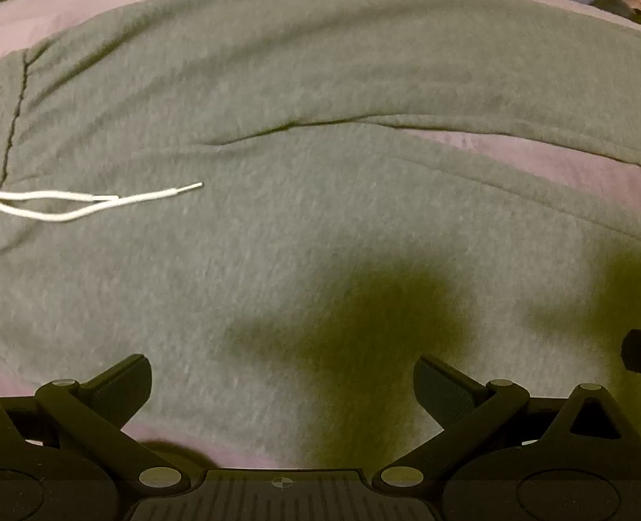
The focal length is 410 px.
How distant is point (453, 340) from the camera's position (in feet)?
0.80

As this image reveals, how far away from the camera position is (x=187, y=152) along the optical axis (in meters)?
0.26

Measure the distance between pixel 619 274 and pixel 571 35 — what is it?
0.24 m

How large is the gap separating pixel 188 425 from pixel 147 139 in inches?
7.82

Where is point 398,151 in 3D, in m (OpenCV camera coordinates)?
(0.053, -0.072, 0.266)

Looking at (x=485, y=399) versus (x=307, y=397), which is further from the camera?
(x=307, y=397)

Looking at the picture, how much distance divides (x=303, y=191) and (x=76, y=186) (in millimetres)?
168

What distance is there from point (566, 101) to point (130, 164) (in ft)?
1.16

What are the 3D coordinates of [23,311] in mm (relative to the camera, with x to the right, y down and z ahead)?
(-203, 36, 228)

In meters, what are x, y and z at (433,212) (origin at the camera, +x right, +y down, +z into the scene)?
(0.075, -0.031, 0.265)

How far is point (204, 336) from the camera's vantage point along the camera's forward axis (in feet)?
0.79

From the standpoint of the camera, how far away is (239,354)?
0.24m

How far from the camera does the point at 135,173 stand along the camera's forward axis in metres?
0.26

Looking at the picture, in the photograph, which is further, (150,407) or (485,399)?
(150,407)

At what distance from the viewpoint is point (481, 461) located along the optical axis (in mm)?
63

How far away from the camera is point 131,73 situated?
0.28 meters

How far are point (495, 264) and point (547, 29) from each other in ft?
0.83

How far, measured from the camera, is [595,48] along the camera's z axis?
0.998 feet

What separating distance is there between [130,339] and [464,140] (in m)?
0.27

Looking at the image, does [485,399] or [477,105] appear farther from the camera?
[477,105]

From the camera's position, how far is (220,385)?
236mm
